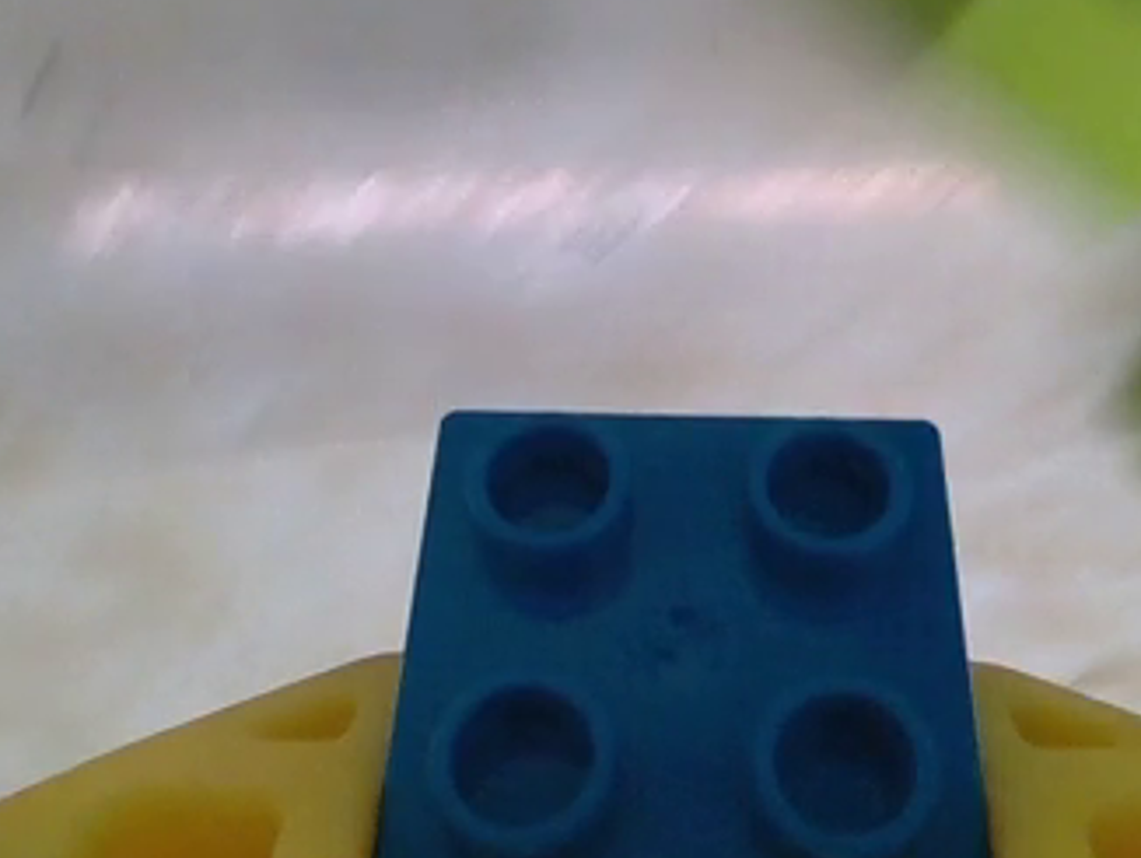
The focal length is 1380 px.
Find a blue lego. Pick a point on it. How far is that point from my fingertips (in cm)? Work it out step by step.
Where the fingertips would meet: pixel (681, 738), depth ≈ 9.4 cm
Blue lego: pixel (684, 698), depth ≈ 7.6 cm
Ahead = object depth − fingertip depth = 7.6 − 9.4 = -1.8 cm
Right of the fingertips ≈ 0.0 cm
Down from the fingertips ≈ -0.9 cm
Total distance = √(ahead² + right² + down²) = √((-1.8)² + 0.0² + (-0.9)²) = 2.0 cm
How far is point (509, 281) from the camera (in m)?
0.15
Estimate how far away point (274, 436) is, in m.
0.15
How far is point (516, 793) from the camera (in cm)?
7.4
